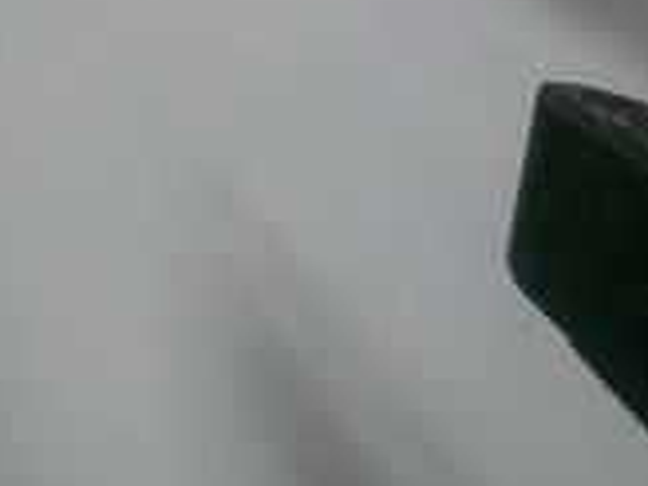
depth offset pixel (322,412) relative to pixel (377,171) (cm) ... -2.9
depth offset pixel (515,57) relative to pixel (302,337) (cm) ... 3.8
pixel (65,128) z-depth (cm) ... 20.4
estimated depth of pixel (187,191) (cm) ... 19.3
